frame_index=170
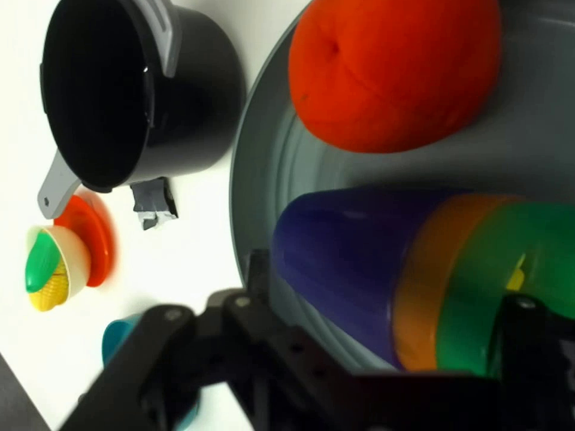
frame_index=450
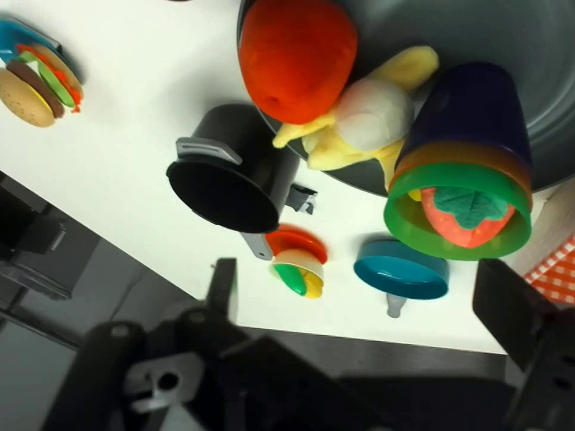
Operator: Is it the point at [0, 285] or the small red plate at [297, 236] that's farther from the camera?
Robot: Looks like the point at [0, 285].
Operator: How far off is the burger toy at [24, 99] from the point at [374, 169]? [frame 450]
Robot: Straight line: 34.3 centimeters.
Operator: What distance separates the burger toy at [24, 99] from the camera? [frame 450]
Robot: Roughly 42.0 centimeters from the viewpoint.
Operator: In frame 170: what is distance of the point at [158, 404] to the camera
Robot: Roughly 9.0 centimeters.
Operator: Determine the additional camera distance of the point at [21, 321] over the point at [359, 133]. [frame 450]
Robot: Estimated 205.2 centimeters.
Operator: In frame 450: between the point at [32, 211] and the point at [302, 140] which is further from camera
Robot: the point at [32, 211]
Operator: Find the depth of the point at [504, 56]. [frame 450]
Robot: The point at [504, 56] sits about 28.8 centimeters away.
